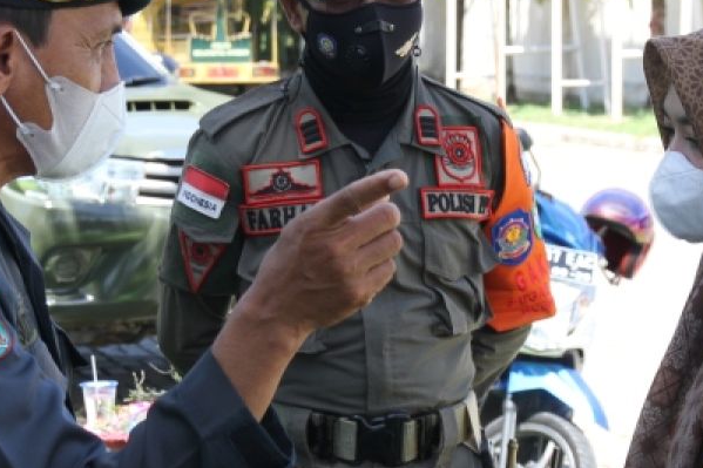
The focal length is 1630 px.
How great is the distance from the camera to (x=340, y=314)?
5.92 feet

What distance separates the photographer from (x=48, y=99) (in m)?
2.09

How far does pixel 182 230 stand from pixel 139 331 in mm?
5303

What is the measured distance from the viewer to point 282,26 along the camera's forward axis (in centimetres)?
2903

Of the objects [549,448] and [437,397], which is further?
[549,448]

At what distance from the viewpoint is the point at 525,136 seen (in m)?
4.45

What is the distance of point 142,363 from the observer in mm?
9542

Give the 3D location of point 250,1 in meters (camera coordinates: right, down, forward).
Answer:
(-1.46, -3.36, 23.84)

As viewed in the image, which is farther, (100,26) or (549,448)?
(549,448)

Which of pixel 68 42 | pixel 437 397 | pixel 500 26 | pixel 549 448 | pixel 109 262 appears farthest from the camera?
pixel 500 26

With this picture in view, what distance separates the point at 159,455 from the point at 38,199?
6394mm

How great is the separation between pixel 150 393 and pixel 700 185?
5144mm

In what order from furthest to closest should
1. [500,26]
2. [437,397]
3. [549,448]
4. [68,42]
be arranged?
[500,26] > [549,448] > [437,397] > [68,42]

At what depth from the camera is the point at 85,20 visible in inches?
83.1

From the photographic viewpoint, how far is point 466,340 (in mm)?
3499

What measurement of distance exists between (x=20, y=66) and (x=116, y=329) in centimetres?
655

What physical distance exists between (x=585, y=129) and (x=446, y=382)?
1841 centimetres

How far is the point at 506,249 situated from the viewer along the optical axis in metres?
3.57

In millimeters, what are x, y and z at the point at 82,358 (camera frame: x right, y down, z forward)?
(-407, 188, 2458)

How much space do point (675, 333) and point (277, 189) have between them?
1106 millimetres

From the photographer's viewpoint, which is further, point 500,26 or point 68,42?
point 500,26

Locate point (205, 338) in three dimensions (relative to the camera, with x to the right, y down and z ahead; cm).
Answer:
(-32, 23, 360)

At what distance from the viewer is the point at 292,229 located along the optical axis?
1766 millimetres
